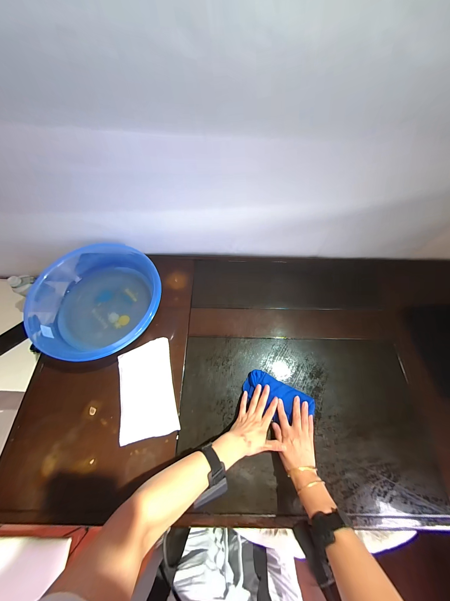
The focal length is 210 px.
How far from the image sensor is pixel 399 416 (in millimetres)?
516

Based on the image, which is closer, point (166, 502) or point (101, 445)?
point (166, 502)

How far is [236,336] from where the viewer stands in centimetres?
59.6

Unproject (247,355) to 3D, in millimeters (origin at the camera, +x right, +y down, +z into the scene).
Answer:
(61, 152, 574)

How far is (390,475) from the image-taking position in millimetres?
464

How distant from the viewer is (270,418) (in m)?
0.48

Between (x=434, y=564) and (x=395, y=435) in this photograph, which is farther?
(x=434, y=564)

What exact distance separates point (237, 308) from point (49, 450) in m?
0.57

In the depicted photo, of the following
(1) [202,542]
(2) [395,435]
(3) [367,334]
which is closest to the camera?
(1) [202,542]

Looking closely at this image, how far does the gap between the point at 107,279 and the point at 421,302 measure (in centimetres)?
108.5

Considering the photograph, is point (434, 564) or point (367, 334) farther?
point (434, 564)

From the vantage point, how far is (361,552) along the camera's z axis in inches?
11.64

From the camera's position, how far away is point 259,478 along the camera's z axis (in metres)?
0.46

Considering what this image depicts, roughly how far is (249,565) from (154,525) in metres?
0.32

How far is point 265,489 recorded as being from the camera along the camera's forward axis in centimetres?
44.9

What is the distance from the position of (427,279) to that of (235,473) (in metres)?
0.91

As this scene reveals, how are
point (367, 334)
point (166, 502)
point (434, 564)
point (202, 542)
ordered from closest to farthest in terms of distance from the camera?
point (166, 502) → point (202, 542) → point (367, 334) → point (434, 564)

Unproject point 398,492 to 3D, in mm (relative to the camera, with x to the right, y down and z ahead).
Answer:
(378, 417, 451)

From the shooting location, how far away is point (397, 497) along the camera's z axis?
44.7 centimetres

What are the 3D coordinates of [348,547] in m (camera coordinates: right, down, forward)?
(0.179, 0.359, 0.302)

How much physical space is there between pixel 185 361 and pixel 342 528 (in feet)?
1.38

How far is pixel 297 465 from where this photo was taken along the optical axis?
418 millimetres

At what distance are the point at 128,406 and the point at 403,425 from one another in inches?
26.65
